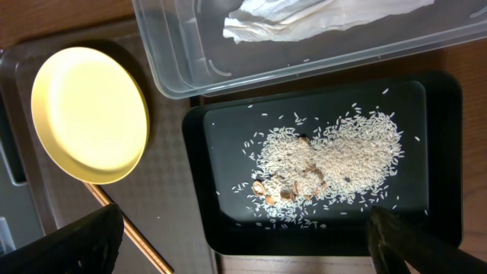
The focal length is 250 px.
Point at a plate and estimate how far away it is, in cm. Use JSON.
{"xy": [87, 114], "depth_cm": 34.9}
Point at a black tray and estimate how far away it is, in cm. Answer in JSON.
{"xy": [440, 152], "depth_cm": 25.2}
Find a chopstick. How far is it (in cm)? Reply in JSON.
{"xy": [134, 236], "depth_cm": 37.8}
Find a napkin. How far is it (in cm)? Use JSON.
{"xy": [305, 18], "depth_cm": 24.4}
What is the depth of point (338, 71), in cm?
26.9
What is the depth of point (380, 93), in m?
0.262
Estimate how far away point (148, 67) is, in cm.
31.6
